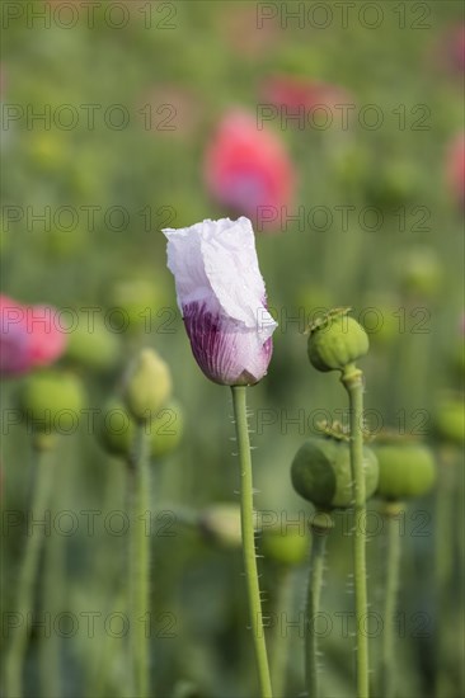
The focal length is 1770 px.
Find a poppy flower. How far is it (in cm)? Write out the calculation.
Position in the image: (222, 298)
Edge pixels: (203, 221), (243, 383)
Apparent size = sqrt((243 - 203)**2 + (383 - 221)**2) = 167 px
Real size ~ 6.0 cm
Depth = focal length * real size / apparent size = 1770 * 6.0 / 167 = 63.6 cm
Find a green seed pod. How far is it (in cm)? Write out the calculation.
Position in the image: (329, 472)
Edge pixels: (291, 467), (376, 479)
Apparent size = sqrt((376 - 291)**2 + (479 - 467)**2) = 86 px
Real size ~ 3.3 cm
Depth = focal length * real size / apparent size = 1770 * 3.3 / 86 = 67.9 cm
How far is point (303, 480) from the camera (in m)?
0.684
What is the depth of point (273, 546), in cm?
85.4
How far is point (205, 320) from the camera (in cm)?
63.9
